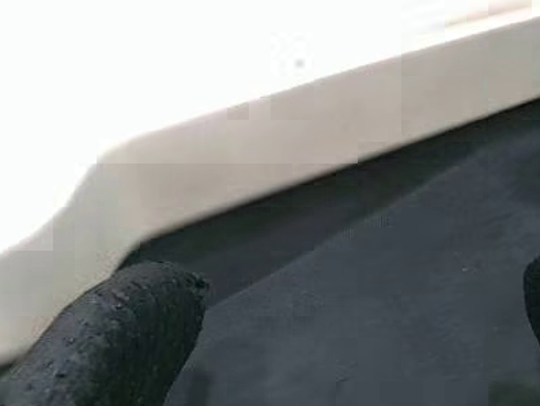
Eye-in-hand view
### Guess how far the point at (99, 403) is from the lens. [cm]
6.5 centimetres.

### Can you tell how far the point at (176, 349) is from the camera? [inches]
3.6 inches.

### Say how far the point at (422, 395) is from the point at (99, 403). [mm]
87 millimetres.

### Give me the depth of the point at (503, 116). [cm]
19.9 centimetres.

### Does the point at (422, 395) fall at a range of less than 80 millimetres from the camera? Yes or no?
No.

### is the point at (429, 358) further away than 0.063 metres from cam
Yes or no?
Yes.

